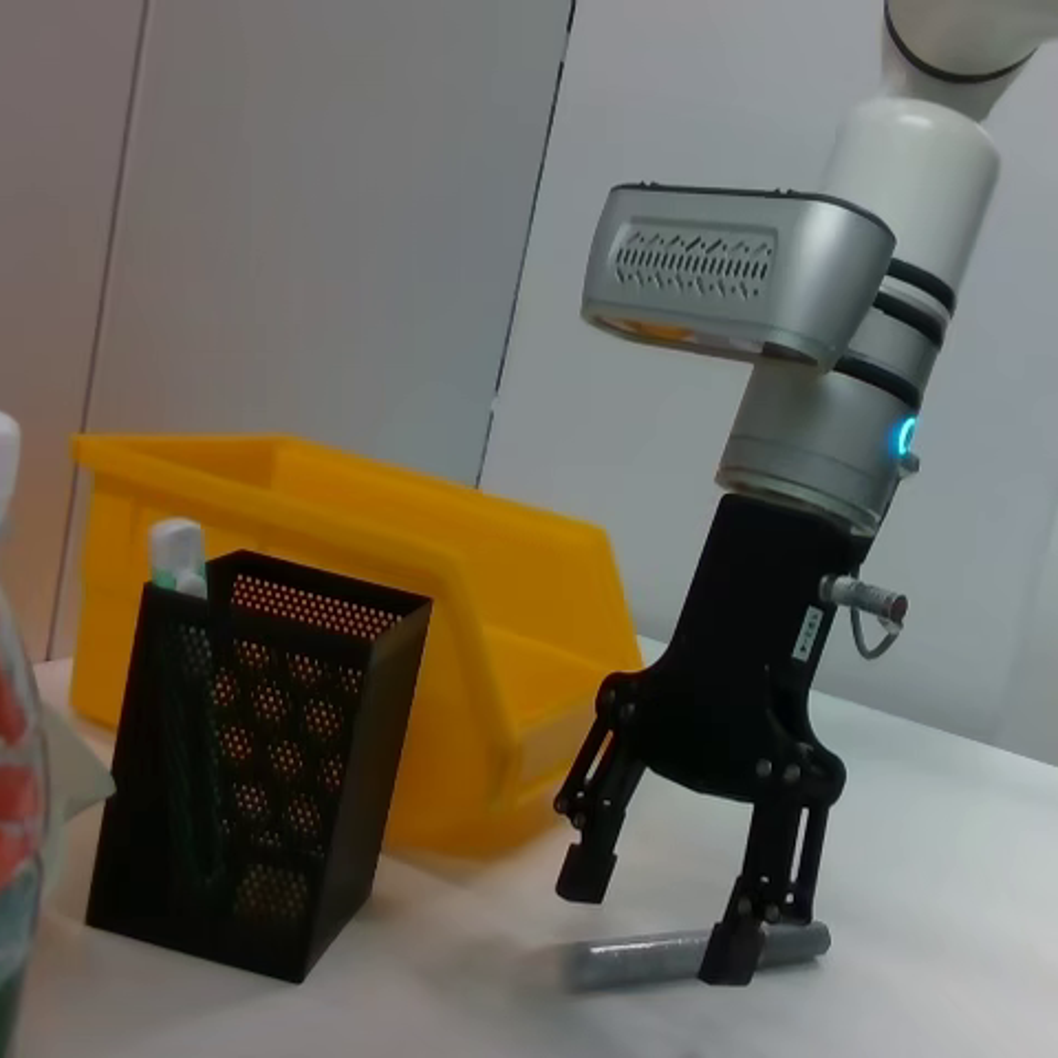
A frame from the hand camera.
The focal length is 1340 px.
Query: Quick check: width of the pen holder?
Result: 0.094 m.
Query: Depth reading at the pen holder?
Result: 0.402 m.
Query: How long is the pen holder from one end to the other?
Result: 0.132 m.
